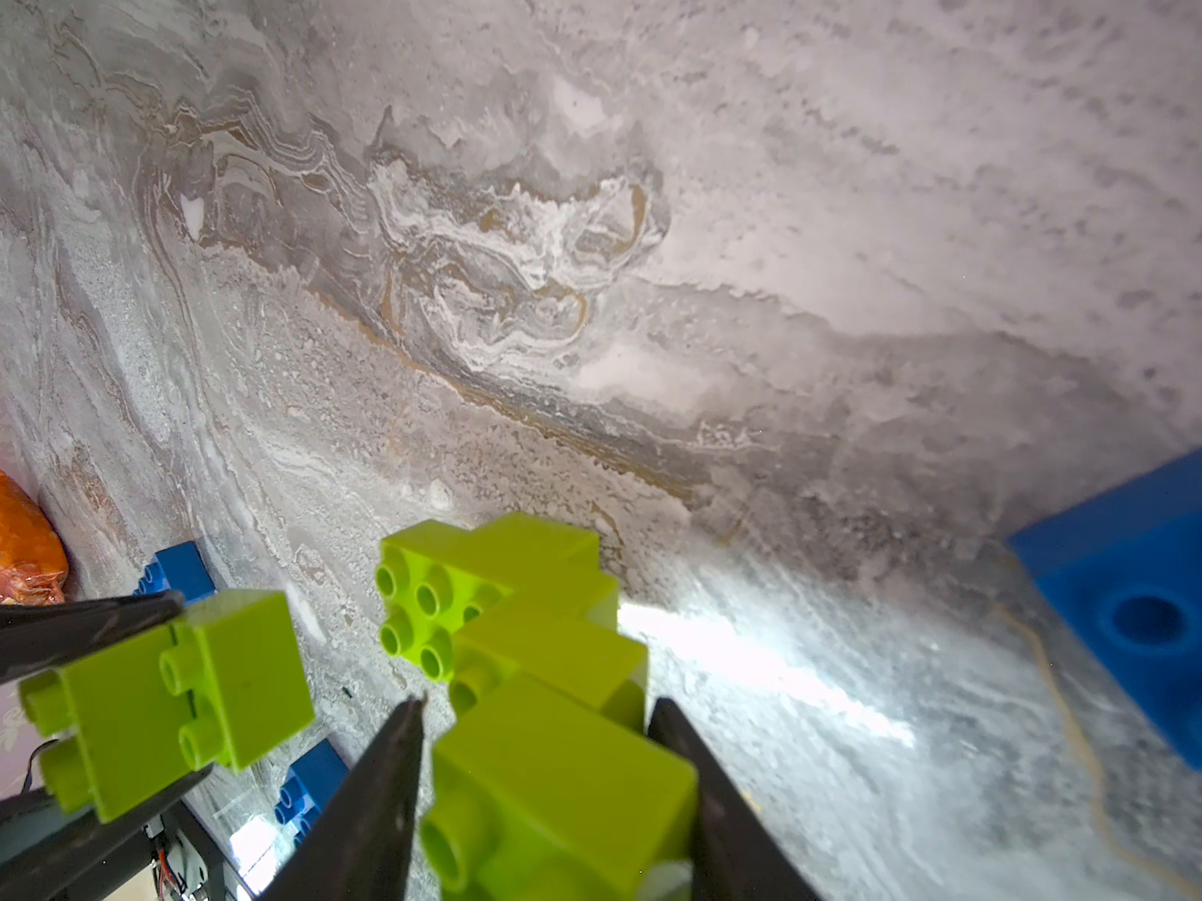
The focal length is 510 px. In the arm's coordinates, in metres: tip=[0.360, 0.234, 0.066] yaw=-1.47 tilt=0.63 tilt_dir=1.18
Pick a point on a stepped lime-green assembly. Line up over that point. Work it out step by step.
Stepped lime-green assembly: at (548, 647)
Where the gripper would land: (638, 605)
Error right in the image ≈ 0.003 m
Error up in the image ≈ 0.016 m (as if seen from straight overhead; perspective puts the point's pixel below the landing spot)
Image right, in the arm's axes = (cos(yaw), sin(yaw)) = (cos(-1.47), sin(-1.47)) = (0.101, -0.995)
Image up, in the arm's axes = (-sin(yaw), cos(yaw)) = (0.995, 0.101)
Move = error right × image right + error up × image up = 0.003 × (0.101, -0.995) + 0.016 × (0.995, 0.101) = (0.016, -0.001) m
New position = tip + move = (0.360, 0.234) + (0.016, -0.001) = (0.376, 0.233) m
Distance to move = √(0.016² + (-0.001)²) = 0.016 m
Already lined up (within 0.02 m)? 0.016 < 0.02, so yes
